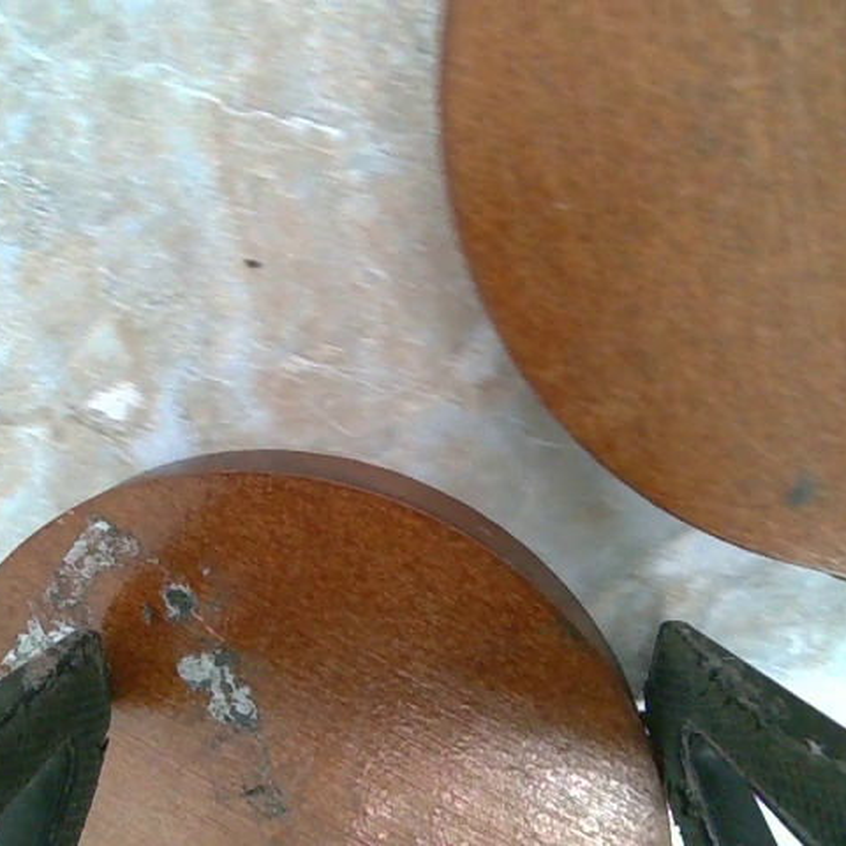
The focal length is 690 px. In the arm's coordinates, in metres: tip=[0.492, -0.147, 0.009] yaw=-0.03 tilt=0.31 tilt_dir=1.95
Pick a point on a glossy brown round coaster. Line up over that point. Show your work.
Glossy brown round coaster: pixel (693, 198)
Where the gripper would land: (377, 664)
Error right in the image: about 0.035 m
Error up in the image: about 0.060 m
Image right, in the arm's axes = (cos(yaw), sin(yaw)) = (cos(-0.03), sin(-0.03)) = (1.000, -0.030)
Image up, in the arm's axes = (-sin(yaw), cos(yaw)) = (0.030, 1.000)
Move = error right * image right + error up * image up = 0.035 * (1.000, -0.030) + 0.060 * (0.030, 1.000) = (0.037, 0.059) m
Goal = tip + move = (0.492, -0.147) + (0.037, 0.059) = (0.529, -0.088) m
Distance to move = sqrt(0.037^2 + 0.059^2) = 0.070 m
Lined up already (within 0.02 m)? 0.070 >= 0.02, so no
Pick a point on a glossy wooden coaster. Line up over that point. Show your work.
Glossy wooden coaster: pixel (348, 665)
Where the gripper would land: (377, 664)
Error right in the image: about -0.003 m
Error up in the image: about 0.002 m
Image right, in the arm's axes = (cos(yaw), sin(yaw)) = (cos(-0.03), sin(-0.03)) = (1.000, -0.030)
Image up, in the arm's axes = (-sin(yaw), cos(yaw)) = (0.030, 1.000)
Move = error right * image right + error up * image up = -0.003 * (1.000, -0.030) + 0.002 * (0.030, 1.000) = (-0.003, 0.002) m
Goal = tip + move = (0.492, -0.147) + (-0.003, 0.002) = (0.489, -0.145) m
Distance to move = sqrt((-0.003)^2 + 0.002^2) = 0.004 m
Lined up already (within 0.02 m)? 0.004 < 0.02, so yes
